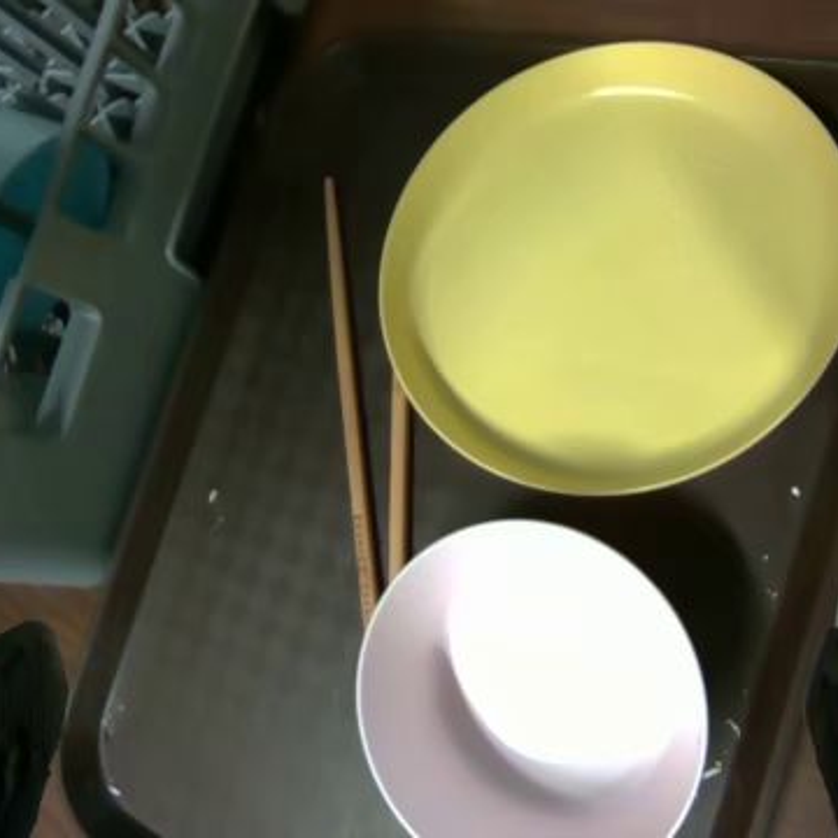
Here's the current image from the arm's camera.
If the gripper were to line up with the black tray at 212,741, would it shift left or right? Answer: In the photo, the black tray at 212,741 is found to the left of the gripper.
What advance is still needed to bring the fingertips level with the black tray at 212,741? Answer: Projected onto the approach axis, the distance from the fingertips to the black tray at 212,741 comes to 0.179m.
